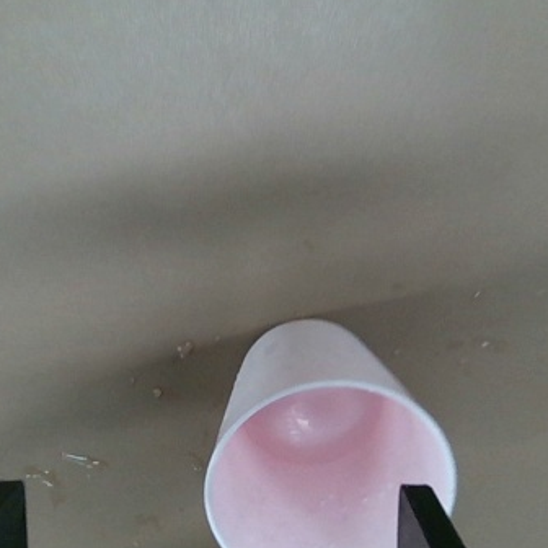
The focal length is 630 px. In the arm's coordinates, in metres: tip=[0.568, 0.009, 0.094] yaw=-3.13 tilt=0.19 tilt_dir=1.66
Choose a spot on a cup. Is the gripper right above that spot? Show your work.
Cup: at (323, 436)
Spot straight below the gripper: (219, 432)
Error right in the picture: about 0.041 m
Error up in the picture: about -0.042 m
Picture right, in the arm's axes = (cos(yaw), sin(yaw)) = (cos(-3.13), sin(-3.13)) = (-1.000, -0.012)
Picture up, in the arm's axes = (-sin(yaw), cos(yaw)) = (0.012, -1.000)
Move = error right * picture right + error up * picture up = 0.041 * (-1.000, -0.012) + (-0.042) * (0.012, -1.000) = (-0.042, 0.042) m
New position = tip + move = (0.568, 0.009) + (-0.042, 0.042) = (0.526, 0.051) m
Length of the move = sqrt((-0.042)^2 + 0.042^2) = 0.059 m
Lined up (within 0.02 m)? 0.059 >= 0.02, so no
